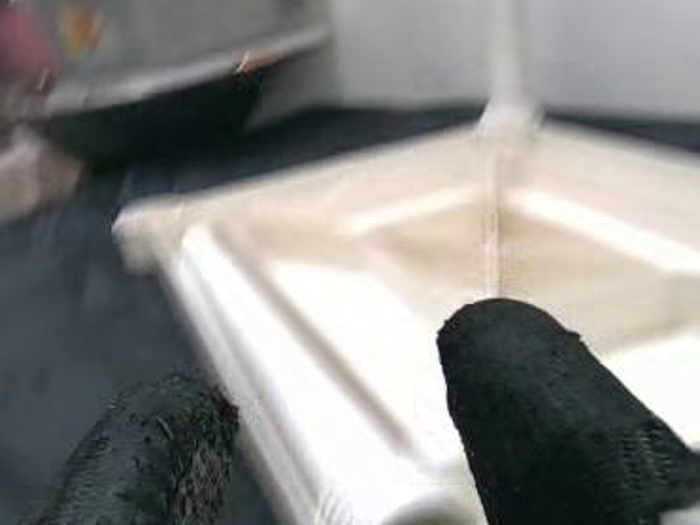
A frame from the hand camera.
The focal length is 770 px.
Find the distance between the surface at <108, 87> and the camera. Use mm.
About 854 mm

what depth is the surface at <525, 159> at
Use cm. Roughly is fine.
About 59 cm

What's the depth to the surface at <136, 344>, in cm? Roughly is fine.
About 44 cm

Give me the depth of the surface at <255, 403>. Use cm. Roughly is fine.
About 31 cm

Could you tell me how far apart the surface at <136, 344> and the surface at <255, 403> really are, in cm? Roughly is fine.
About 16 cm

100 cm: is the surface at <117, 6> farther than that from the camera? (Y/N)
N

